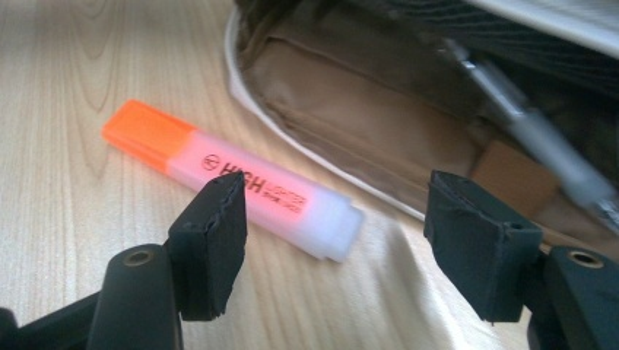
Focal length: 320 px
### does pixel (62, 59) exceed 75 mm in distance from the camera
Yep.

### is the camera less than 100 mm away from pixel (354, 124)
Nope.

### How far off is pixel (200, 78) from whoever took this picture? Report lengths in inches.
About 6.4 in.

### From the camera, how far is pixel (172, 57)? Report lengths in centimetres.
About 17.1 cm.

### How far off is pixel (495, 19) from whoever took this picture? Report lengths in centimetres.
About 8.8 cm.

